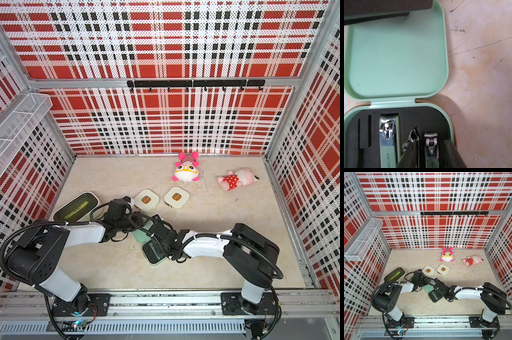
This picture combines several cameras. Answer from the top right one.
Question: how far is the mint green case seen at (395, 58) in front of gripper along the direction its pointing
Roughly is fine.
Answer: 2 inches

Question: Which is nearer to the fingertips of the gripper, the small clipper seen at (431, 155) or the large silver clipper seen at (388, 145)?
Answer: the small clipper

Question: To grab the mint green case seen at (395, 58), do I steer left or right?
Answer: left

